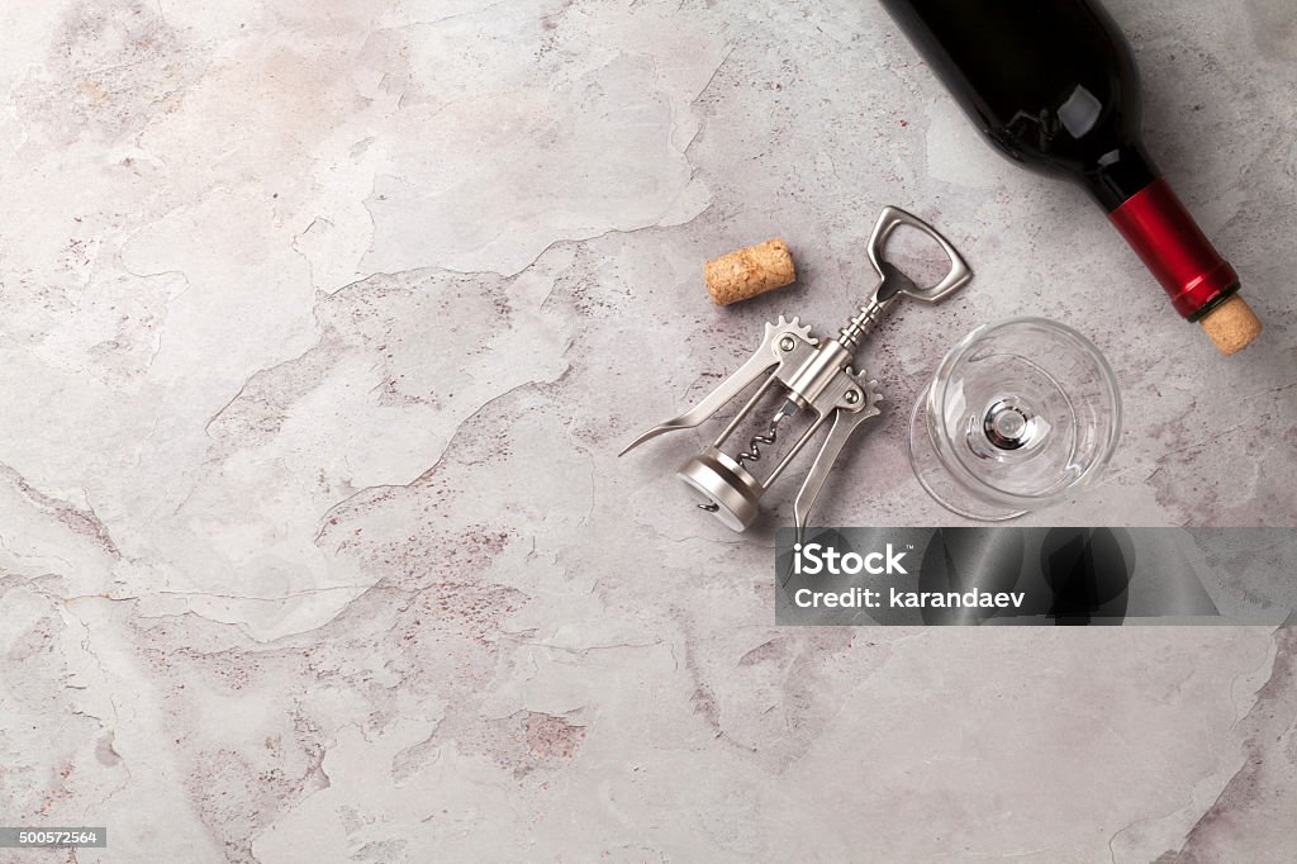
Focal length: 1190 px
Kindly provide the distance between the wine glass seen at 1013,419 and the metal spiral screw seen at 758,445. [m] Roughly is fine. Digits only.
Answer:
0.12
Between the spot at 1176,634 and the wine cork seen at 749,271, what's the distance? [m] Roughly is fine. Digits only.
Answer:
0.26
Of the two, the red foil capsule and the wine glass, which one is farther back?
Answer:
wine glass
